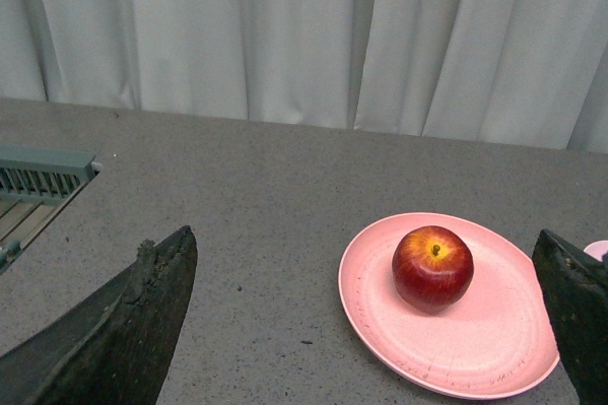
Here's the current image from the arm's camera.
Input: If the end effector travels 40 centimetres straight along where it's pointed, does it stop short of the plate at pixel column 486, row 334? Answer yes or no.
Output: no
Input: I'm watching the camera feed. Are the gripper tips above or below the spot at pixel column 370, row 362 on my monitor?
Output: above
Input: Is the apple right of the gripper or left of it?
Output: right
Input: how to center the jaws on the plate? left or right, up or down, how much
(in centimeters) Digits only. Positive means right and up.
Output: [15.2, -27.8]
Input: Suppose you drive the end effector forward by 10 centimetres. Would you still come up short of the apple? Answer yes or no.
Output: yes
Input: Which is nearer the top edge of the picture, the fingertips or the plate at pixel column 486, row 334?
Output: the fingertips
